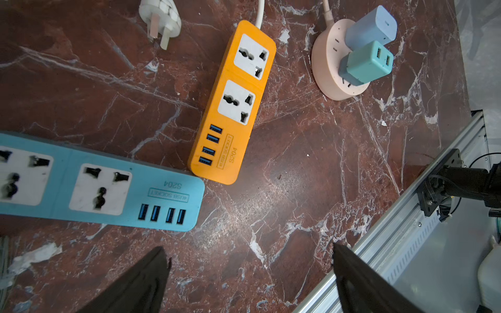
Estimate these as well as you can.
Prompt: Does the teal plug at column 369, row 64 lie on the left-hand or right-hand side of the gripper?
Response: Right.

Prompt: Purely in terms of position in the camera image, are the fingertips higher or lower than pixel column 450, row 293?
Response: Higher.

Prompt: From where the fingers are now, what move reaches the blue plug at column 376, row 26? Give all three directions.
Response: Right: 15.4 centimeters; up: 12.3 centimeters; forward: 19.2 centimeters.

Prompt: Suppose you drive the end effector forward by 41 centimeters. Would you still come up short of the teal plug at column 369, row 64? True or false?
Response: False.

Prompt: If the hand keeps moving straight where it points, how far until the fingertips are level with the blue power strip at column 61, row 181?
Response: Approximately 4.4 centimeters.

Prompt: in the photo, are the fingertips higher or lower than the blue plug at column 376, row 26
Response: Lower.

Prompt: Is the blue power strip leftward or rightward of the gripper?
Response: Left.

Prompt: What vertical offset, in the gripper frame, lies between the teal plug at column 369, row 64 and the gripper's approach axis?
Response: Up: 8.5 centimeters.

